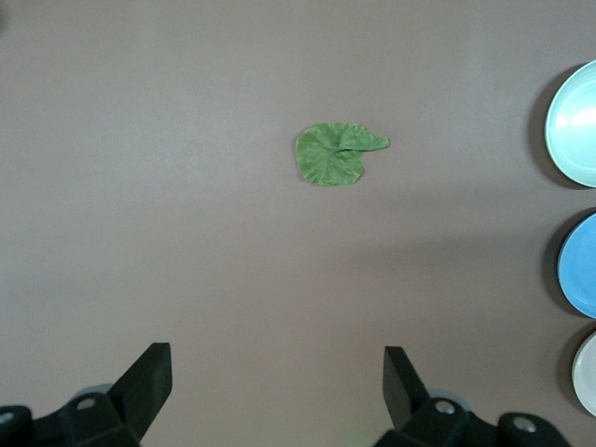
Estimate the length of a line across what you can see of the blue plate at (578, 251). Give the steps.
Real size ≈ 14.0 cm
Opposite edges: (576, 226), (576, 308)
Size in the image = 308 - 226 = 82 px
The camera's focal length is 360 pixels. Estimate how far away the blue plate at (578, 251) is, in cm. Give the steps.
Depth = focal length × real size / size in the image = 360 × 14.0 / 82 = 61.5 cm
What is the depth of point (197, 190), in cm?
61.3
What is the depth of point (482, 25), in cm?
55.8
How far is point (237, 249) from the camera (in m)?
0.627
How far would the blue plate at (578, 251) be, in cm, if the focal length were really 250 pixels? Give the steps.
Depth = focal length × real size / size in the image = 250 × 14.0 / 82 = 42.7 cm
